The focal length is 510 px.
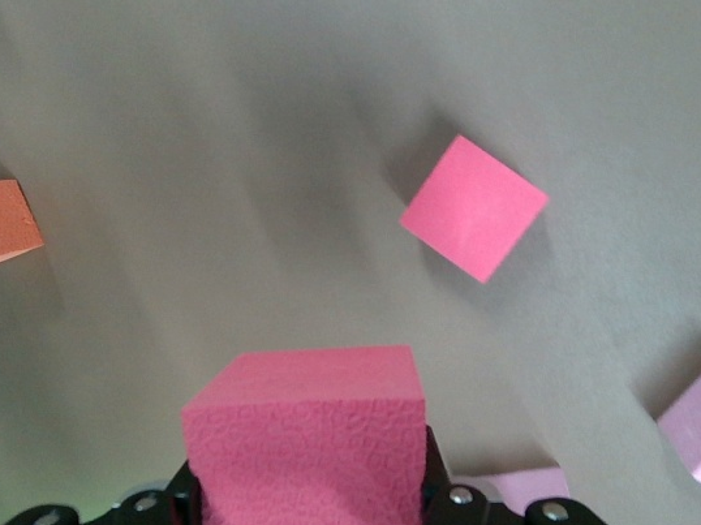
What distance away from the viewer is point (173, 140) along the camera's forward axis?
1.251ft

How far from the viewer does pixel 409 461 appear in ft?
0.390

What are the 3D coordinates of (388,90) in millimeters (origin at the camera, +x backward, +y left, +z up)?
(-335, -26, 115)

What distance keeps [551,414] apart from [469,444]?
62mm

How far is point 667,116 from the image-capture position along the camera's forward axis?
29.6 cm

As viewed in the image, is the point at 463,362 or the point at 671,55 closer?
the point at 671,55

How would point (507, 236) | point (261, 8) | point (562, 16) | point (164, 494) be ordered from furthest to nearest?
point (261, 8)
point (562, 16)
point (507, 236)
point (164, 494)

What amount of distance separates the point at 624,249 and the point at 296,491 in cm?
27.6

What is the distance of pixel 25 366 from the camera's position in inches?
18.12

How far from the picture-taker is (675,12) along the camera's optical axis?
0.286 meters

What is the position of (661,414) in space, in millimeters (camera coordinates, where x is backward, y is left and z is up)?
(-327, -204, -100)

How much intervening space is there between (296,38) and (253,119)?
0.206 ft

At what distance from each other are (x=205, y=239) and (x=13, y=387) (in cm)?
25.6

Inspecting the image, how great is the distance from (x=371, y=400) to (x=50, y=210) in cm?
40.6

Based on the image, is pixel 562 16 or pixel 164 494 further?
pixel 562 16

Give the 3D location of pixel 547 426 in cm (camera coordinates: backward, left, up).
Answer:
(-34.6, -13.6, -11.3)

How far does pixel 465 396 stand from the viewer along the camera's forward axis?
1.171ft

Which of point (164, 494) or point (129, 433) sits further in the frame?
point (129, 433)

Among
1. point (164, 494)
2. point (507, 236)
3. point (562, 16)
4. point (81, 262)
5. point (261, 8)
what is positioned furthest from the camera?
point (81, 262)

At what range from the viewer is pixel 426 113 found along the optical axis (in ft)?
1.088

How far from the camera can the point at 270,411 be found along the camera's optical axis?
120mm

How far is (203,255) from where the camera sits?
392 mm

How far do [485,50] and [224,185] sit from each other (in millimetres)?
204
